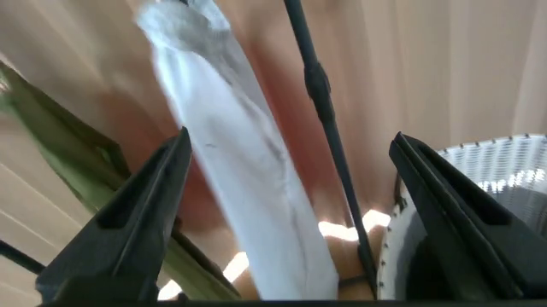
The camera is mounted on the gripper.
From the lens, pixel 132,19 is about 50.5 centimetres away.
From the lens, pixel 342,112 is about 73.7 centimetres away.
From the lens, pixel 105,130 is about 62.6 centimetres away.
